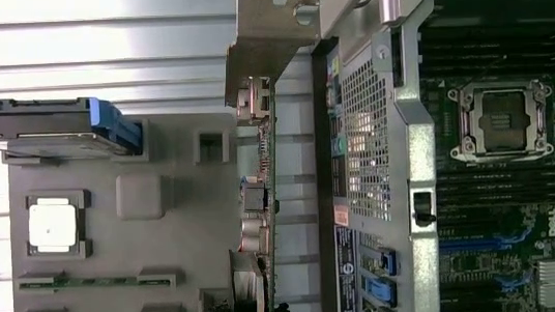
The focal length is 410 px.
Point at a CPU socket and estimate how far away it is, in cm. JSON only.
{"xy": [502, 114], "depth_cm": 38.3}
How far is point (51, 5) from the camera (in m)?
0.39
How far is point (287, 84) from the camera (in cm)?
40.0
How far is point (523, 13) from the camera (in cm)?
36.3
